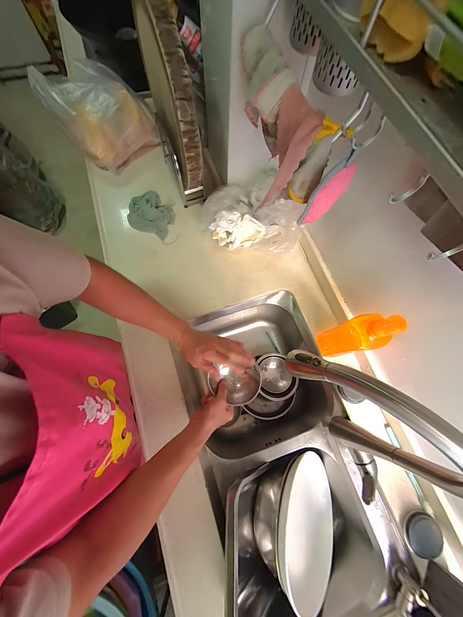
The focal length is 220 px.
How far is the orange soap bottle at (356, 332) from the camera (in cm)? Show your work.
Edges: (315, 340), (407, 325)
Real size ≈ 21.1 cm
Size in pixels = sqrt((407 - 315)^2 + (340 - 325)^2) = 93 px
Depth = focal length * real size / size in pixels = 220 * 21.1 / 93 = 49.9 cm
